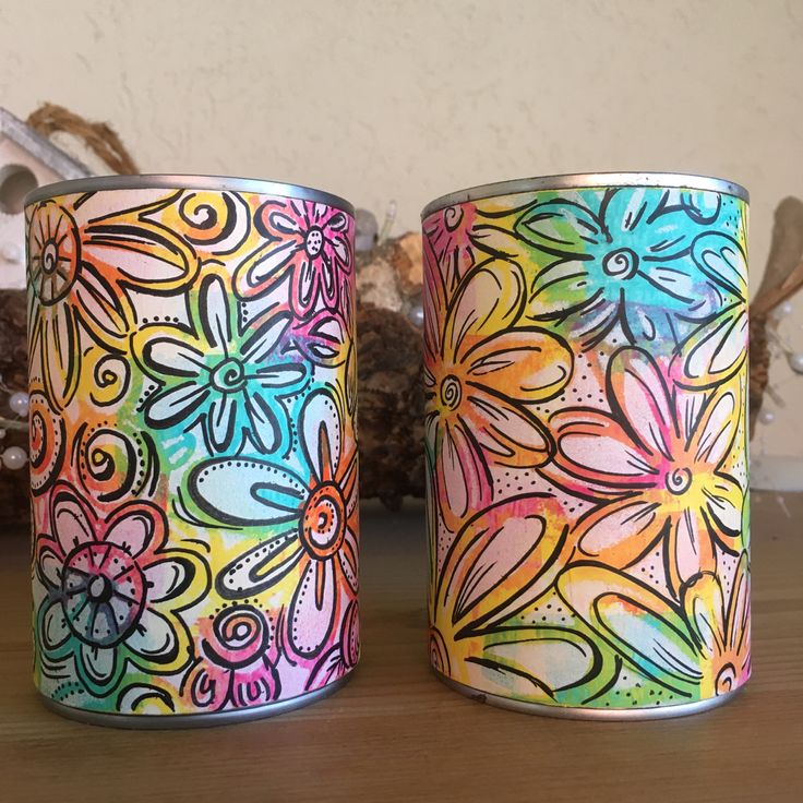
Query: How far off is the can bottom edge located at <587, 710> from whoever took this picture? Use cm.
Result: 29.3
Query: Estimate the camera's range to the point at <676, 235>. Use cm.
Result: 29.3
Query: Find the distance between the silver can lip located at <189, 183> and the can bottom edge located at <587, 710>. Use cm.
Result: 14.2
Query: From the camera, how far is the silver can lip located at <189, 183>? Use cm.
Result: 28.8
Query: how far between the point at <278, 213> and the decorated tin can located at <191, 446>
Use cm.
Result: 5.4
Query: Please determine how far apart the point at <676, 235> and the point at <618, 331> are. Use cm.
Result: 2.5
